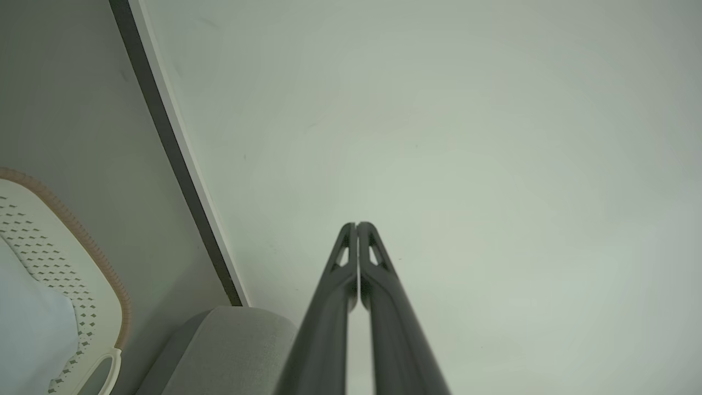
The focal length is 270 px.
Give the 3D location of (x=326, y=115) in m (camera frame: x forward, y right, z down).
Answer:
(0.595, -0.056, -0.209)

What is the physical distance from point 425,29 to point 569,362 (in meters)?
1.387

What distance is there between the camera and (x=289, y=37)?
0.515 m

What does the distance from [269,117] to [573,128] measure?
2.225 ft

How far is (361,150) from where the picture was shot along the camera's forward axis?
63.6 centimetres

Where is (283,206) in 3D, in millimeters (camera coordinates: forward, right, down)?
(734, -187, -8)

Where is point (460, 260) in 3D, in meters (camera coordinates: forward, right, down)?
(0.808, 0.329, 0.156)

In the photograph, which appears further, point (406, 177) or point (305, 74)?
point (406, 177)

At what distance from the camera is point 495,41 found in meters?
0.503

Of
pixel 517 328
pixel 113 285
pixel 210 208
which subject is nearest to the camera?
pixel 113 285

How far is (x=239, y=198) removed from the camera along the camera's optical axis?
0.727m

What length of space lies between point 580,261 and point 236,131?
3.354 ft

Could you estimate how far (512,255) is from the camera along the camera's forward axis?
2.568 feet

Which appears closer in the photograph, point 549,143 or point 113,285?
point 113,285

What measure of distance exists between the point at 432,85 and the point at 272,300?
84.6cm

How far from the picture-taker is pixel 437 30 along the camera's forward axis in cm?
49.9

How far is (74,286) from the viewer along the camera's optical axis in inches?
14.45

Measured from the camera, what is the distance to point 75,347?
1.182 feet

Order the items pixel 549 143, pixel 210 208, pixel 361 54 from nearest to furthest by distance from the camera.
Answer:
pixel 361 54 < pixel 549 143 < pixel 210 208

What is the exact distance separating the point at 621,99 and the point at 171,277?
3.693 ft

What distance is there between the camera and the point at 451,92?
1.832 feet

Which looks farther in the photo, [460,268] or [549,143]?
[460,268]

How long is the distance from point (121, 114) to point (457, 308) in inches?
42.38
